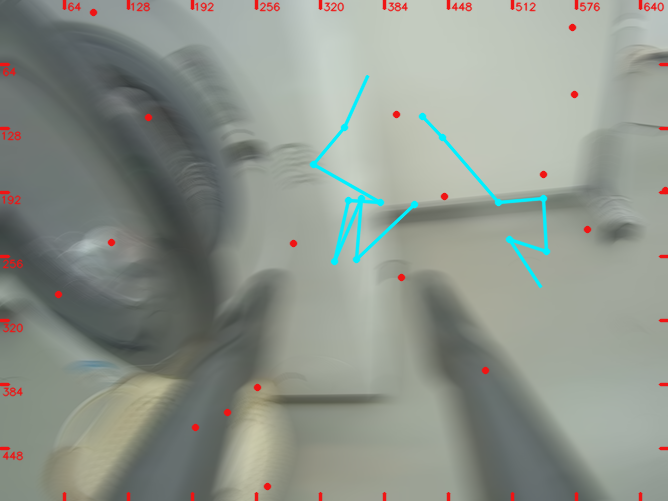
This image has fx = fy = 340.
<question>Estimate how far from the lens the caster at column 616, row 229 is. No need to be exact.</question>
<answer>81 cm</answer>
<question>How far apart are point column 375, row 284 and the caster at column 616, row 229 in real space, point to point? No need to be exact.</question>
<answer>65 cm</answer>
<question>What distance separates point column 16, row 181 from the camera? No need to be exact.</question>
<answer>45 cm</answer>
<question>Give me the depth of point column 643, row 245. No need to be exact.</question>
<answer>78 cm</answer>
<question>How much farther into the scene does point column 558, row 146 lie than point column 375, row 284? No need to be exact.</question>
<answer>27 cm</answer>
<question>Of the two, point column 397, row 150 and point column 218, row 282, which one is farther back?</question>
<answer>point column 397, row 150</answer>
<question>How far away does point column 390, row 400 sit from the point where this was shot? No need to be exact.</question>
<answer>58 cm</answer>
